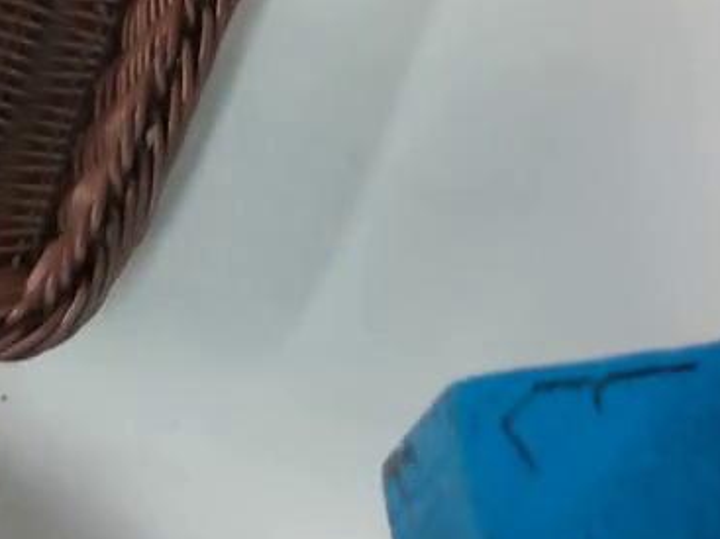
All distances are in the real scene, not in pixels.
Query: Tell me the distance between point x=28, y=269 and point x=391, y=379.
Result: 11.6 cm.
Query: Tell me the distance between point x=638, y=340 and point x=685, y=298.
Result: 2.0 cm.
Query: Tell me the distance between point x=136, y=457 and point x=662, y=100.
Result: 20.3 cm.
